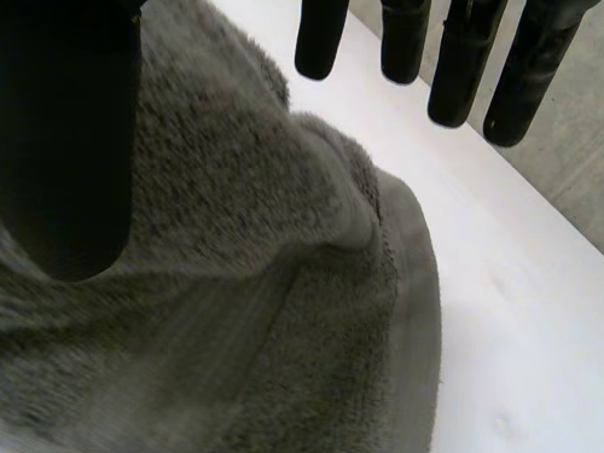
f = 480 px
1. Next, the distance between the point at (480, 412) and the point at (435, 48).
(a) 96.6cm
(b) 58.2cm
(c) 265.4cm
(d) 160.1cm
(b) 58.2cm
2. Estimate depth: the point at (506, 265).
(a) 74.4cm
(b) 35.7cm
(b) 35.7cm
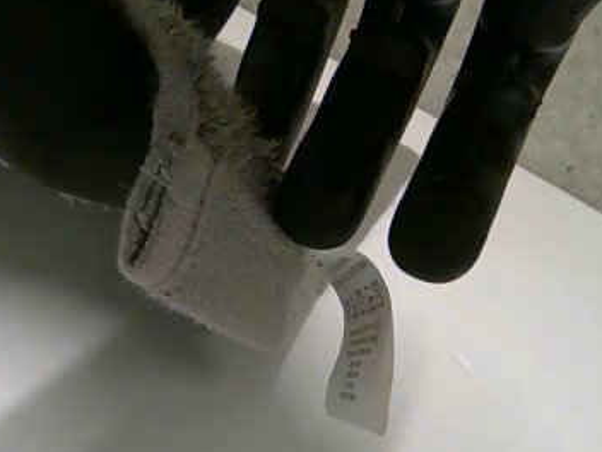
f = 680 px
3. Next, the distance between the point at (187, 375) and the point at (546, 410).
(a) 45.6cm
(b) 18.2cm
(c) 28.8cm
(b) 18.2cm
4. Estimate depth: the point at (187, 375).
(a) 23.7cm
(b) 48.9cm
(a) 23.7cm
